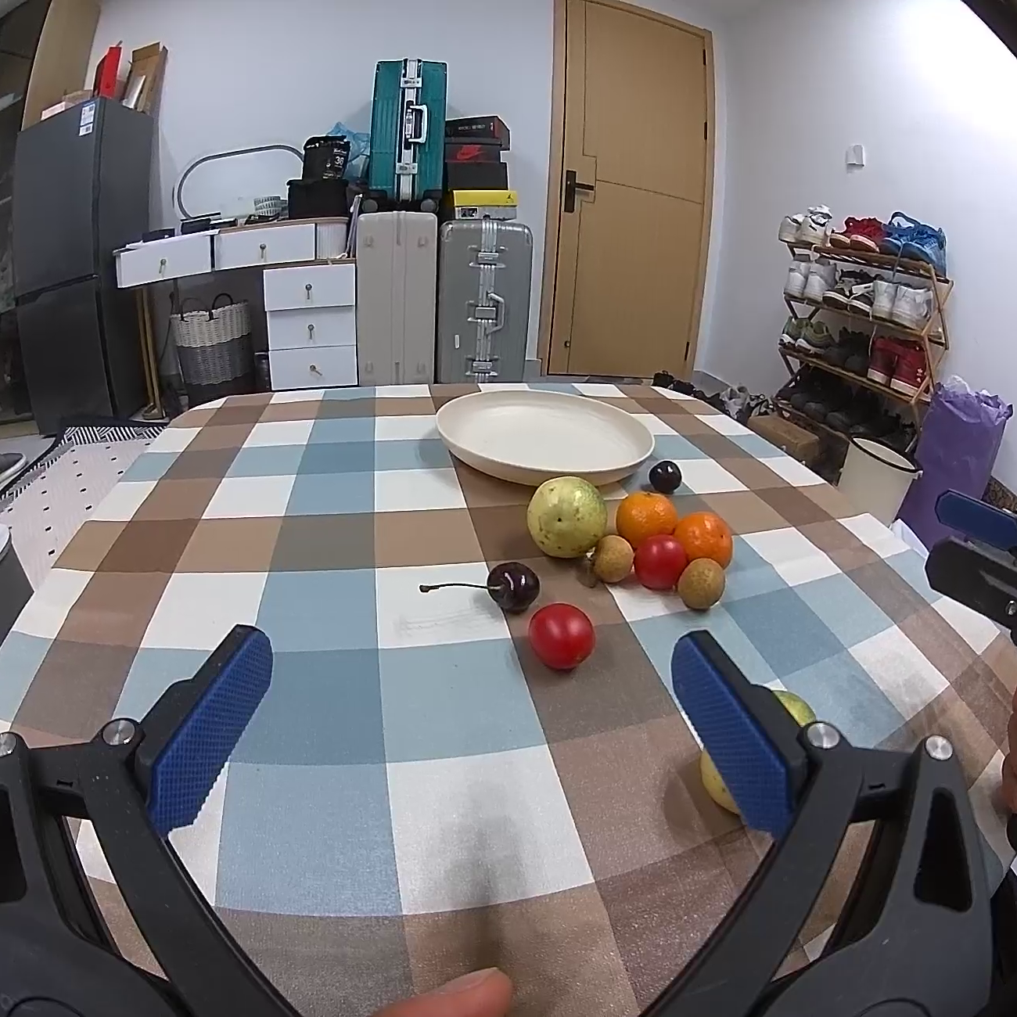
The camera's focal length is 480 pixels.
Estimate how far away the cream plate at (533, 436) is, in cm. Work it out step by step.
Real size ≈ 19.5 cm
Opposite edges: (441, 437), (653, 437)
Apparent size = 653 - 441 = 212 px
Depth = focal length * real size / apparent size = 480 * 19.5 / 212 = 44.2 cm
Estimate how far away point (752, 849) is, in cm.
12.4
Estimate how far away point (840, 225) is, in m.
1.368
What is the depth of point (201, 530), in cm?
30.4
